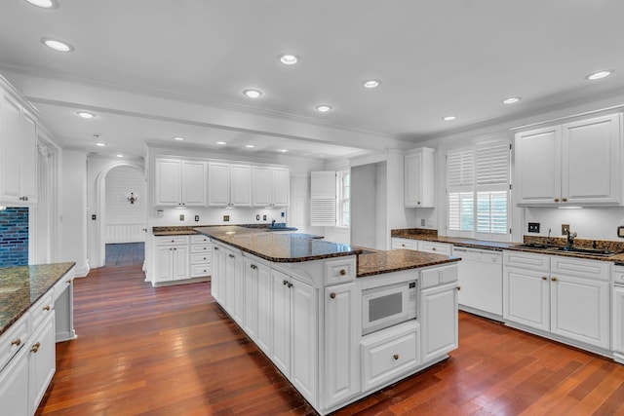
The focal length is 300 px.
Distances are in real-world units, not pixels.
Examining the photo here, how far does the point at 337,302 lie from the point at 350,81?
2.01 m

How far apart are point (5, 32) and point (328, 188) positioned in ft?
18.5

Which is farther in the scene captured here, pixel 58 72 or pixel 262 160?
pixel 262 160

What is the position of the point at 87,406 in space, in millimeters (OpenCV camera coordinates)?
(-1545, 1367, 2061)

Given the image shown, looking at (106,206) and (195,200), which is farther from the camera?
(106,206)

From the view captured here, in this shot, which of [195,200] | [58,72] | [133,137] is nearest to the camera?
[58,72]

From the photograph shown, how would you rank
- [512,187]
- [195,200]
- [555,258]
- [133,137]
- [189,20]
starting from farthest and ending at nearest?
[195,200]
[133,137]
[512,187]
[555,258]
[189,20]

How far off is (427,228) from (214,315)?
140 inches

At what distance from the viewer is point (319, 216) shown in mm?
7121

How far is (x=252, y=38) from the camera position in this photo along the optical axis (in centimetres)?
210

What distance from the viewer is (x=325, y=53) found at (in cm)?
229

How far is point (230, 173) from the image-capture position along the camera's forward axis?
6.01m

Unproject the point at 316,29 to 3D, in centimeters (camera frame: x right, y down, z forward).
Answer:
(3, -119, 199)

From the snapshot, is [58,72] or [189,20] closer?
[189,20]

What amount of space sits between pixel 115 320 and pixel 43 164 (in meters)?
3.12

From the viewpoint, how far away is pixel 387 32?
203 centimetres

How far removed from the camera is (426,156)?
15.8 feet

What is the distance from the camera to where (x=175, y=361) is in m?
2.66

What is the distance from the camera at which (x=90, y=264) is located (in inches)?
259

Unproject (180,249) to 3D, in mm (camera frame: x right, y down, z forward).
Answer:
(-2351, 752, 5375)

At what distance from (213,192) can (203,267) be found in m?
1.44

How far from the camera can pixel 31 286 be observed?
82.6 inches

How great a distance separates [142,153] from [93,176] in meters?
1.36
